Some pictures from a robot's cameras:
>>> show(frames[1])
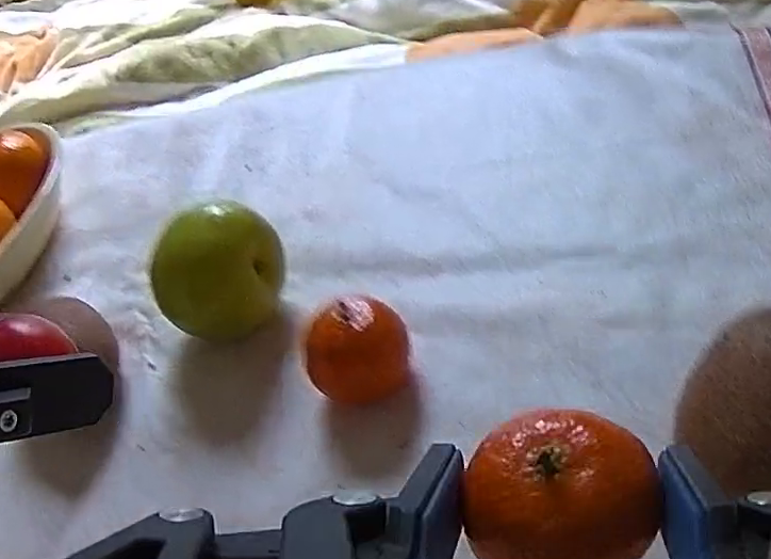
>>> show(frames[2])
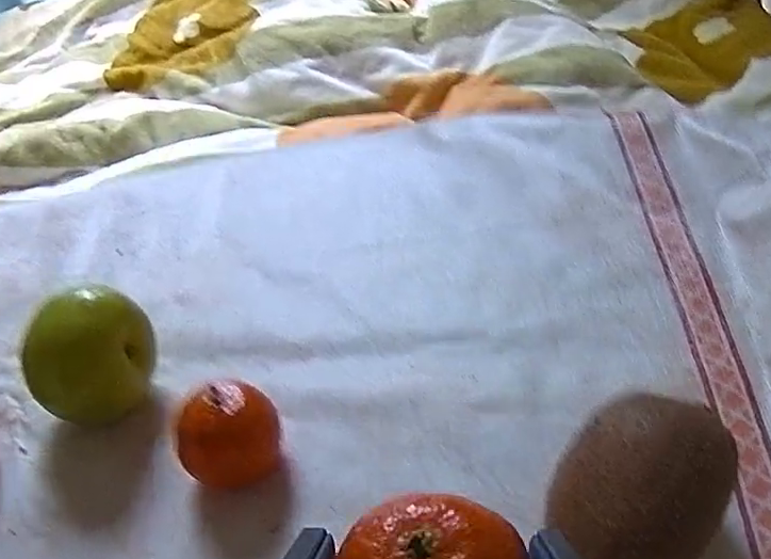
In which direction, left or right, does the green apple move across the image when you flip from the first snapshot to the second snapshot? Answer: left
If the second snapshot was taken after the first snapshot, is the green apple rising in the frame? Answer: no
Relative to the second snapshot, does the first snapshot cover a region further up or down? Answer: down
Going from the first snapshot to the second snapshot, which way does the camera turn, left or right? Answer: right
